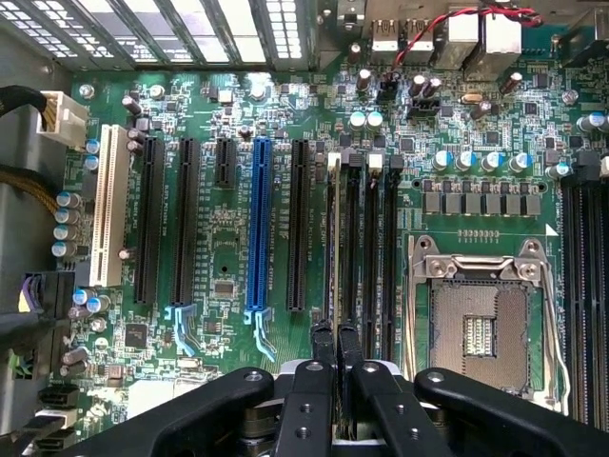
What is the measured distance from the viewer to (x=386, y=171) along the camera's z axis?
0.199 meters

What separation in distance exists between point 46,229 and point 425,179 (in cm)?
21.0

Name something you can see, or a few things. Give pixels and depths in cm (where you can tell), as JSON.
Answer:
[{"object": "thin ram", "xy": [333, 238]}, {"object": "motherboard", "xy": [227, 257], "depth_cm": 20.4}]

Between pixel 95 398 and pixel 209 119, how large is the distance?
0.544 ft

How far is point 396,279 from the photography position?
0.196 metres

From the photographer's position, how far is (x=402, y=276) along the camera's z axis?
19.7cm

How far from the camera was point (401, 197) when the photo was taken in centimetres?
20.1

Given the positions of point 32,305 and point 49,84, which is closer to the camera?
point 32,305

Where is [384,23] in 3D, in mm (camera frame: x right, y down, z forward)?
(42, -108, 192)

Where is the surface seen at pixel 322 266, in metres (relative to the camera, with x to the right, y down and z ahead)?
(0.010, 0.018, 0.201)

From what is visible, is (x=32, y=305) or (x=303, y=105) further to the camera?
(x=303, y=105)

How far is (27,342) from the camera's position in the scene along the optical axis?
15.0 centimetres

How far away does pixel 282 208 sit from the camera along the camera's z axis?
0.204 meters

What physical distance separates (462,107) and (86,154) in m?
0.213

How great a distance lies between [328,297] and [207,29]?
0.146 metres

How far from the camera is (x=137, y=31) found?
0.593 feet

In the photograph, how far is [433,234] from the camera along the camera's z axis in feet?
0.652
